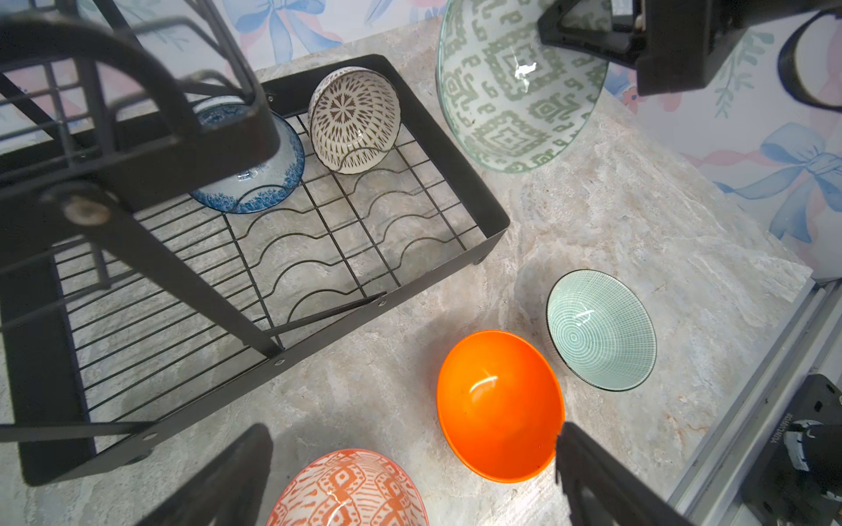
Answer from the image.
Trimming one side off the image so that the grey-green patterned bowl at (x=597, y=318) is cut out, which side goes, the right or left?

right

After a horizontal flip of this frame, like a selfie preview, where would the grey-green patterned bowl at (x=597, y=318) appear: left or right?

left

